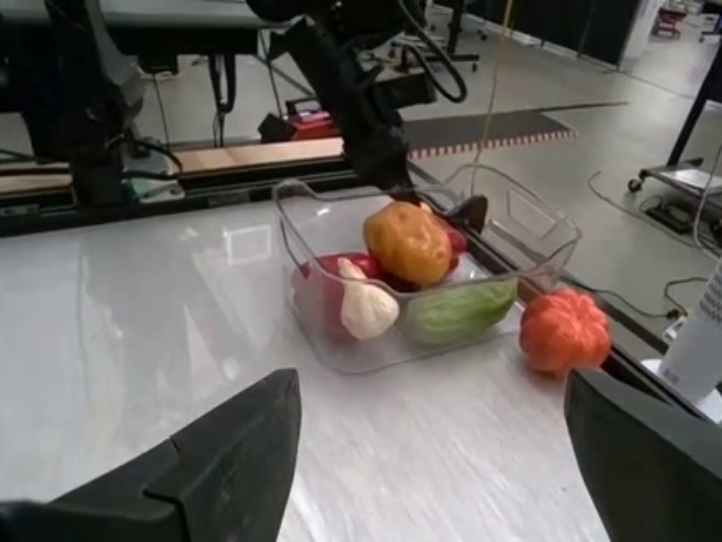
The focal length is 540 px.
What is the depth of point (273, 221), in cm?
67.3
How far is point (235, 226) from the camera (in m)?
0.65
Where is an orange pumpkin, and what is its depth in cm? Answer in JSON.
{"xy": [564, 338], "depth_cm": 46.7}
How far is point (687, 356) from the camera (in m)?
1.73
